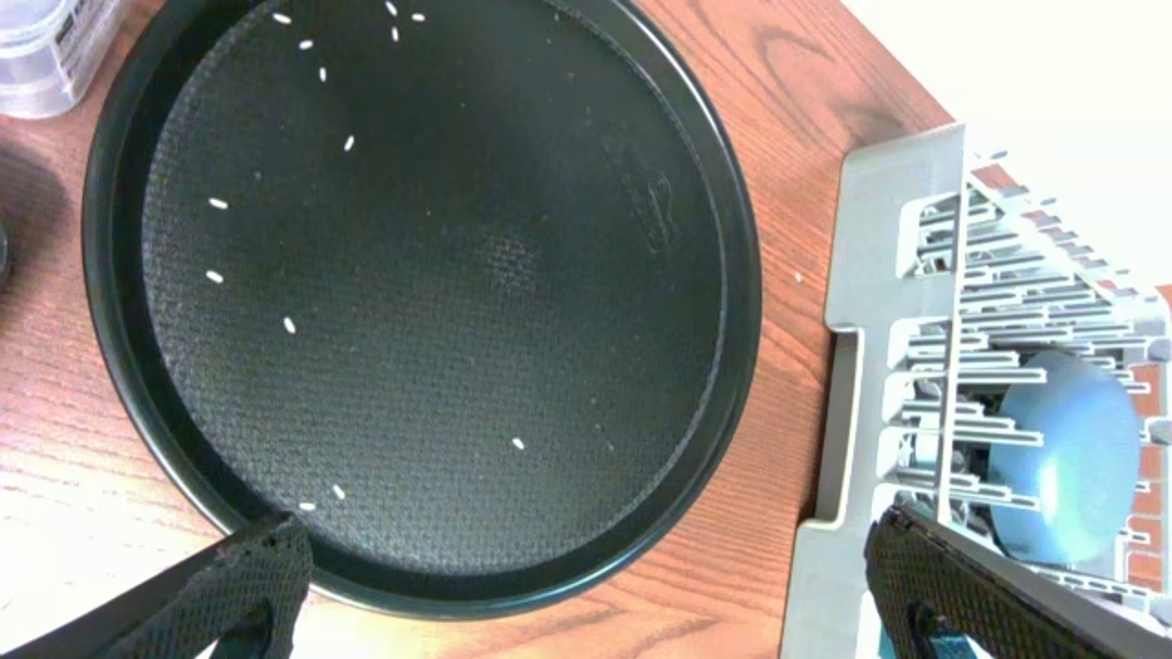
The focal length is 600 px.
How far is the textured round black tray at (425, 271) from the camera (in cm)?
32.9
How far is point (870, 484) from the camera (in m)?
0.413
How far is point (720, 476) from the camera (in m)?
0.410
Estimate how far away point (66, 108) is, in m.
0.224
